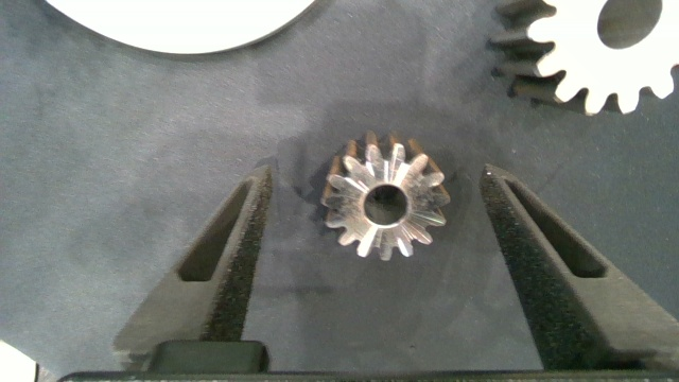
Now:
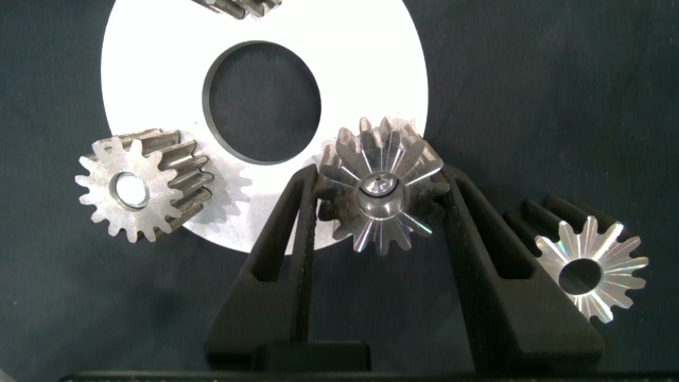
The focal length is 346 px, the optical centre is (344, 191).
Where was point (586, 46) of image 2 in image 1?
out of view
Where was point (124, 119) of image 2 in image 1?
out of view
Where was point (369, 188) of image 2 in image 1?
moved
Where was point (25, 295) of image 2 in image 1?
out of view
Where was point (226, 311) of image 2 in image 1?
on the gripper
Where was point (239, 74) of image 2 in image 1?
out of view
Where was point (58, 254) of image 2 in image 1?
out of view
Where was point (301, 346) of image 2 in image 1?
on the gripper
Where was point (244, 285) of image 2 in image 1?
on the gripper
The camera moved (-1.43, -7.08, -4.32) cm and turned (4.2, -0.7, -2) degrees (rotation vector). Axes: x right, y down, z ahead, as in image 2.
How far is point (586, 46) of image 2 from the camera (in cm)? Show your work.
Match in image 1: out of view, so can't triangulate
Depth by eye ≈ 13.5 cm
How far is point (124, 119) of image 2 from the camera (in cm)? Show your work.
Match in image 1: out of view, so can't triangulate
Depth by eye ≈ 15.1 cm
